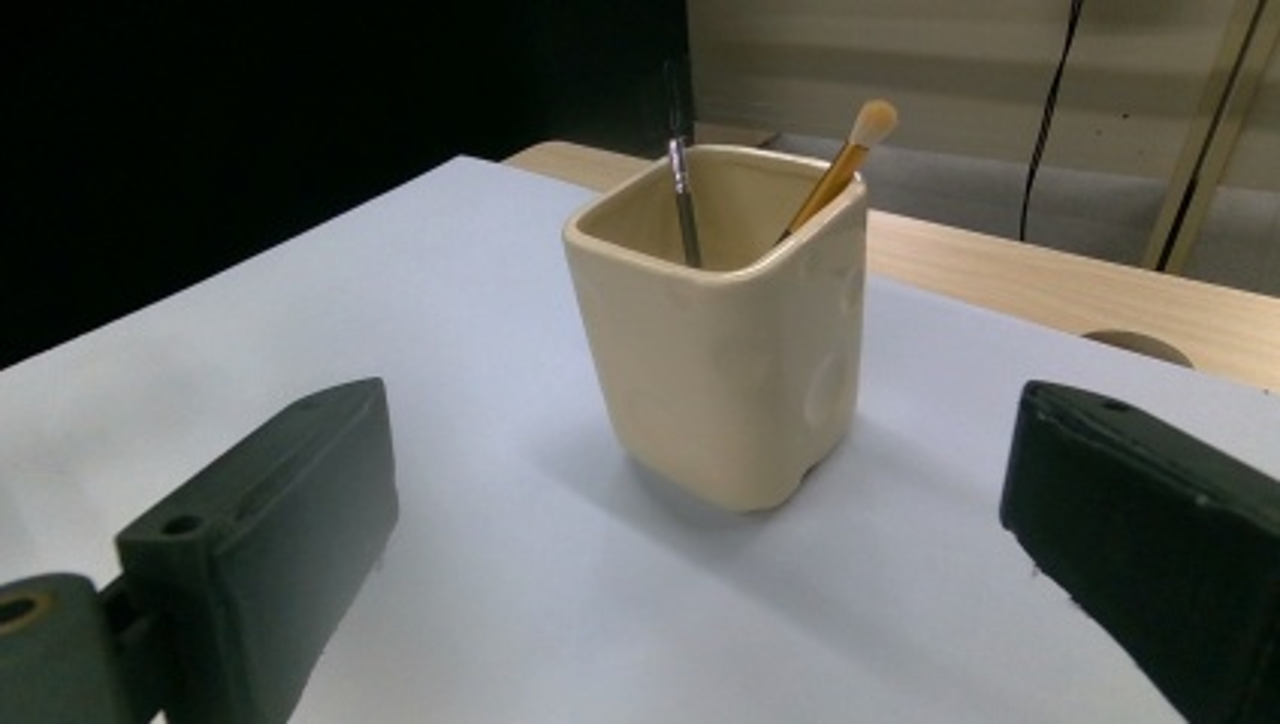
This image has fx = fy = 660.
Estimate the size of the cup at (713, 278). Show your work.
True span ≈ 13.4 cm
Endpoints: (713, 146), (713, 502)
Apparent span = 502 - 146 = 356 px
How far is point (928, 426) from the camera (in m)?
0.268
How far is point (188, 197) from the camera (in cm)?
81.9
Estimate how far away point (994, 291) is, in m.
0.362
